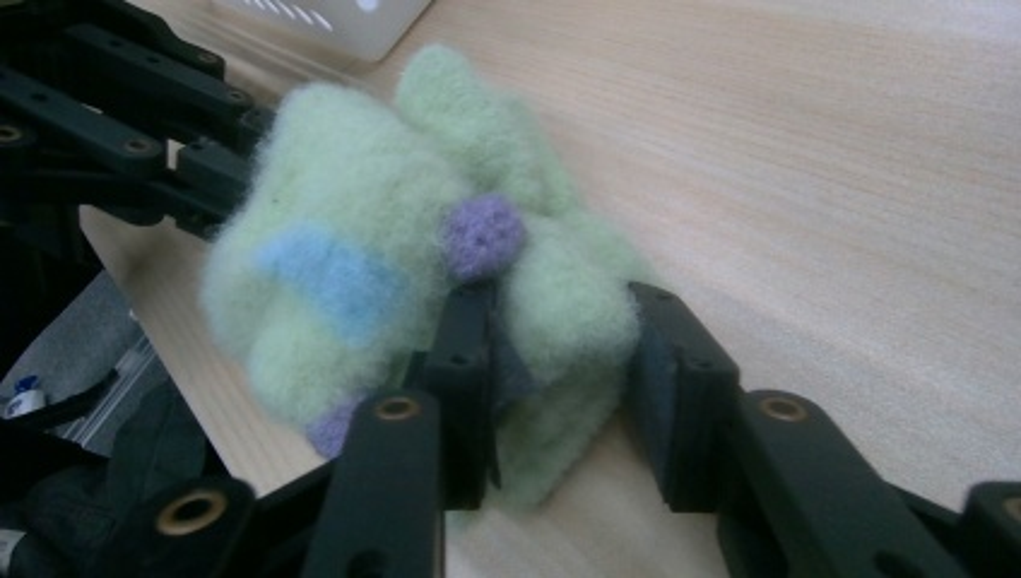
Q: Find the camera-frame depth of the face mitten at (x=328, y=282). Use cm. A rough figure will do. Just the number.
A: 9
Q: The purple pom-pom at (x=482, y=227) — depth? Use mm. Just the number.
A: 90
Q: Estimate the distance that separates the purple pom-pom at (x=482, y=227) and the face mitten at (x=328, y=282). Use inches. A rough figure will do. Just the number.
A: 1
